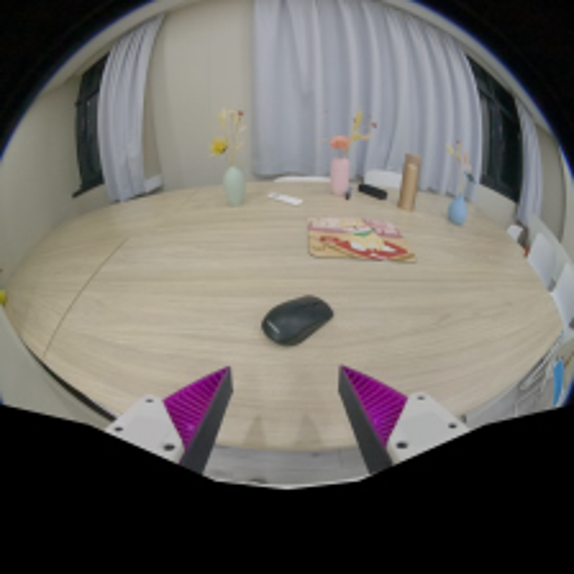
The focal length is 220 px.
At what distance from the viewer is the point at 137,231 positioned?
607 millimetres

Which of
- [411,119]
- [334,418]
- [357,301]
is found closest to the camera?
[334,418]

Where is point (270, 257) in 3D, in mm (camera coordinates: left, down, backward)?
(35, -60, -465)

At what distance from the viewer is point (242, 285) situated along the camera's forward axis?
0.396 meters

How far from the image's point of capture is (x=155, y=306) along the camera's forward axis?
356 mm

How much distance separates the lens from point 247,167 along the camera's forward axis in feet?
4.141

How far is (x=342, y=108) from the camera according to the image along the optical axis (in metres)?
0.971

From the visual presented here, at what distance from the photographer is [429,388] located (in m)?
0.233

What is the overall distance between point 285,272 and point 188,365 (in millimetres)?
241

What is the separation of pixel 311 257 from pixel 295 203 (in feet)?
1.004

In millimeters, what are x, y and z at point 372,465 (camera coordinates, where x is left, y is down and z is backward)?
(-37, 78, -68)

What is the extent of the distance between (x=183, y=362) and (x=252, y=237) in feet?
1.143

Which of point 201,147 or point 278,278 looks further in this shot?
point 201,147

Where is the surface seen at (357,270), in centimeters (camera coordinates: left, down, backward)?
(-13.9, -3.2, -43.0)

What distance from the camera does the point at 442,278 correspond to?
1.350ft

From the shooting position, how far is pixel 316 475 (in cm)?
68.0

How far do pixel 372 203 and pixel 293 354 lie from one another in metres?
0.661

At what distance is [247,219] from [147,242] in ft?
0.997

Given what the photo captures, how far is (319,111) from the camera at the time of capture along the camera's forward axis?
0.921 metres

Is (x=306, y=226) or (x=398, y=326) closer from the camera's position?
(x=398, y=326)

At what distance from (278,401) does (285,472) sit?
799 millimetres

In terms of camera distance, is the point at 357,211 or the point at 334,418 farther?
the point at 357,211

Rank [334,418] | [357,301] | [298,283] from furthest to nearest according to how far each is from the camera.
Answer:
[298,283], [357,301], [334,418]
